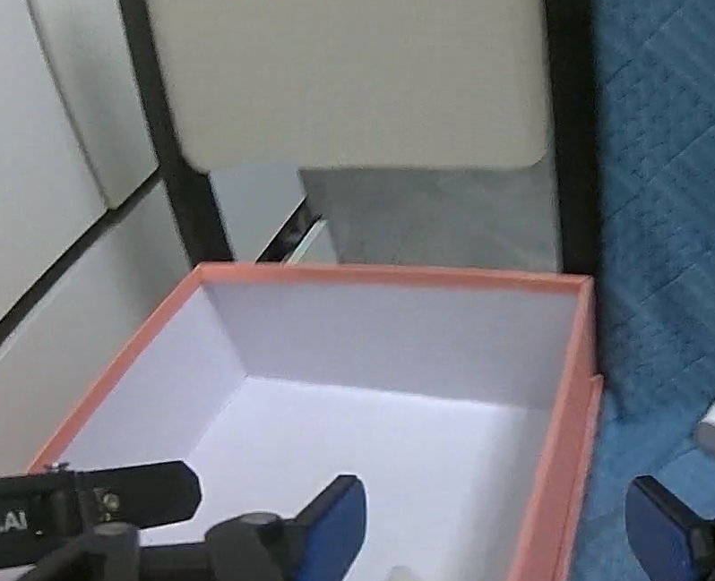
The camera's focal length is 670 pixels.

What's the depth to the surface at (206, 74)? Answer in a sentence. The distance from the camera to the surface at (206, 74) is 46.9 centimeters.
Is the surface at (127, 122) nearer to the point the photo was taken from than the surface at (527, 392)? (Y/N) N
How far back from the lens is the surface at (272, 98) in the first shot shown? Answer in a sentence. Seen from the camera, the surface at (272, 98) in the first shot shown lies at a depth of 45.1 centimeters.
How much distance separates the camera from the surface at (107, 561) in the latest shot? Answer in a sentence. The camera is separated from the surface at (107, 561) in the latest shot by 8.1 centimeters.
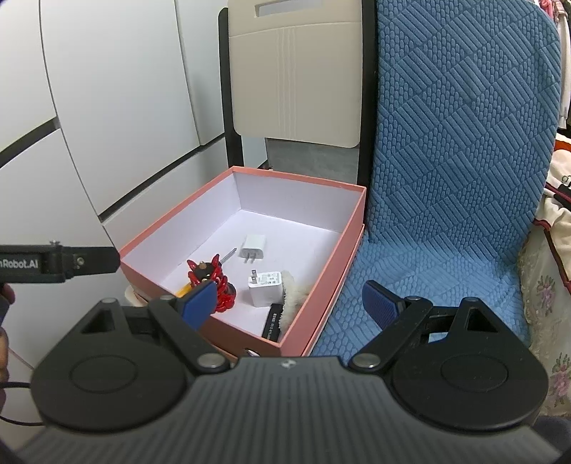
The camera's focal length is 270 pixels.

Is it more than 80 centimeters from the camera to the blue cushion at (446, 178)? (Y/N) N
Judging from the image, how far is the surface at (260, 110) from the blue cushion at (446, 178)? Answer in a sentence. The segment joining the surface at (260, 110) and the blue cushion at (446, 178) has a length of 39.4 centimeters.
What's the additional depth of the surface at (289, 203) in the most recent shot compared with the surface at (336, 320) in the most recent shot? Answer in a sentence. The depth of the surface at (289, 203) in the most recent shot exceeds that of the surface at (336, 320) in the most recent shot by 18.0 centimeters.
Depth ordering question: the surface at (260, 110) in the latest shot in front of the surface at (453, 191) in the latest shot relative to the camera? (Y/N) N
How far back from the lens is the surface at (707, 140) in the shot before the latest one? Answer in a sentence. Along the camera's viewing axis, the surface at (707, 140) in the shot before the latest one is 33.2 centimeters out.
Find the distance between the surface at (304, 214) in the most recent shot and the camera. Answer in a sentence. The surface at (304, 214) in the most recent shot sits 57.3 centimeters from the camera.
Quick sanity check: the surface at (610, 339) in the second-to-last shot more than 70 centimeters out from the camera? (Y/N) N
